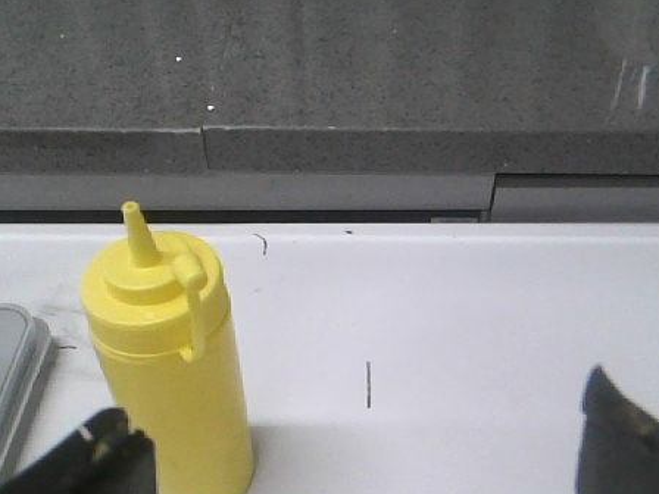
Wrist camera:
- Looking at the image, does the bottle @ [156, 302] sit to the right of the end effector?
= No
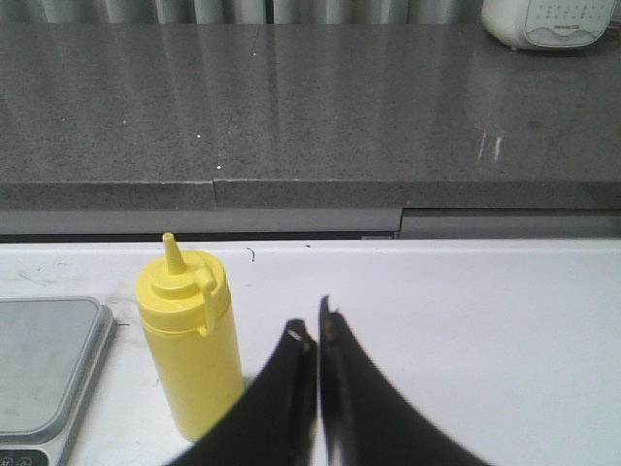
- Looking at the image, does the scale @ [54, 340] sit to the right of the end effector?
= No
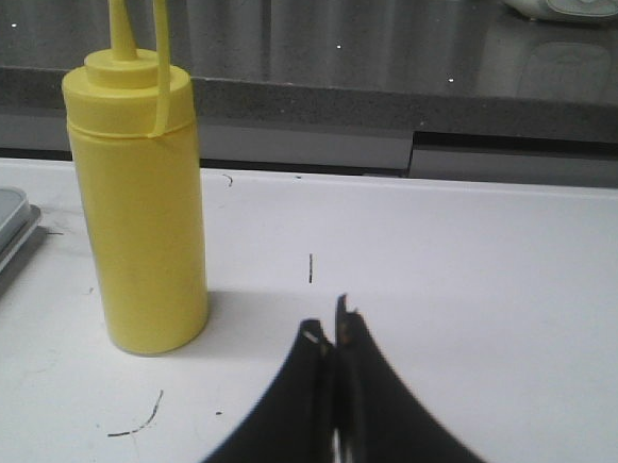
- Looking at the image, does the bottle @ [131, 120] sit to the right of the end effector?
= No
